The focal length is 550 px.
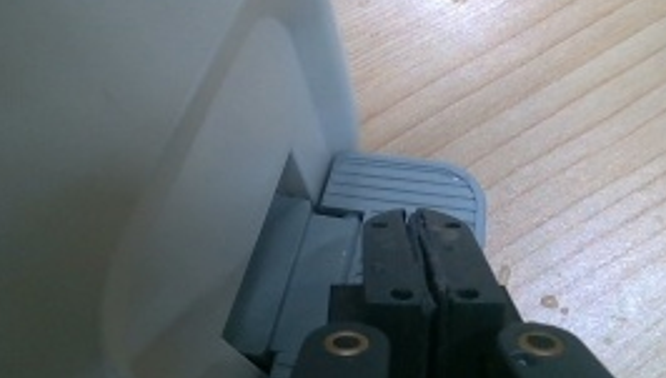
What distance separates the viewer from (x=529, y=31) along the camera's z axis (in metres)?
0.17

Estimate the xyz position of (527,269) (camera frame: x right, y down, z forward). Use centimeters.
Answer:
(4.5, 1.9, 12.4)

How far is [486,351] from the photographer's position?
7.1 cm

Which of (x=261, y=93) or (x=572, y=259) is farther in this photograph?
(x=572, y=259)

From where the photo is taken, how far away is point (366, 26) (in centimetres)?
18.2

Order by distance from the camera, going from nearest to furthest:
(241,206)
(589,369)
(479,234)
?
1. (589,369)
2. (241,206)
3. (479,234)

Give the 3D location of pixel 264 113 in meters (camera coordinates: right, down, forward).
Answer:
(-0.012, -0.013, 0.098)

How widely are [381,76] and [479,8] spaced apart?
0.130ft

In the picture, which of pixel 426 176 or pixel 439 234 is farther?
pixel 426 176

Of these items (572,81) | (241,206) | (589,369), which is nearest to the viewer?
(589,369)

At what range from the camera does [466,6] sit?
6.96 inches

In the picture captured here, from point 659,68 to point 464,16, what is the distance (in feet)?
0.19

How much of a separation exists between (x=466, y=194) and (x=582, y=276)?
0.03m

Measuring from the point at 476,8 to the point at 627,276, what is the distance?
0.320 ft

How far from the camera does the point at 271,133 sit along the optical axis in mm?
104

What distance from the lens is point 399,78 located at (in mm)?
166

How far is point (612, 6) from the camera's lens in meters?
0.16

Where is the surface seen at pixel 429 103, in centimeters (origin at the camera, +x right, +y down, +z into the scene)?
(2.8, -2.4, 15.8)

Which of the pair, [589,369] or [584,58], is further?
[584,58]

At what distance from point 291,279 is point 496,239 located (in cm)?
5.5

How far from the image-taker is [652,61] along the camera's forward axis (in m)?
0.15

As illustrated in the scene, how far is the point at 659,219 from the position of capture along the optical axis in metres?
0.12
